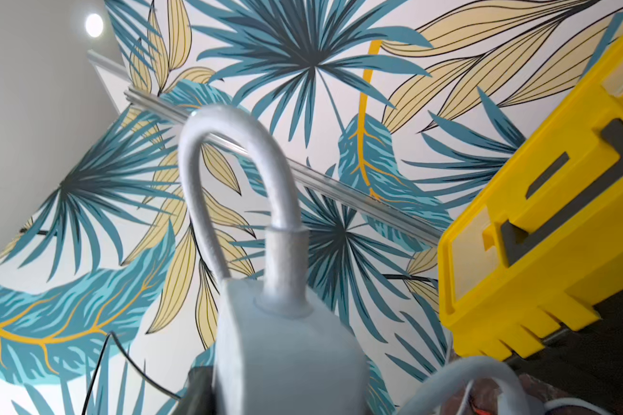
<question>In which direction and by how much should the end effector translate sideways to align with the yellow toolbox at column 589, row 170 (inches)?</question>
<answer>10.3 in to the right</answer>
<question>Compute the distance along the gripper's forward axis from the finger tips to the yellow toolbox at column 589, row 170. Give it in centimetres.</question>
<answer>18.8 cm</answer>
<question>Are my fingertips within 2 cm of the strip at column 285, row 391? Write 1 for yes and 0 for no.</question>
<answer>0</answer>
